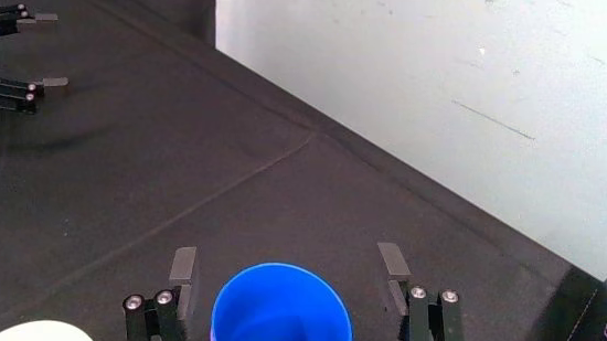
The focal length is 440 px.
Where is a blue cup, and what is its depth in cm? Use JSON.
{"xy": [275, 306], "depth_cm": 24.5}
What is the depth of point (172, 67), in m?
0.570
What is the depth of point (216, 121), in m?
0.481
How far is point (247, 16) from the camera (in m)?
0.962
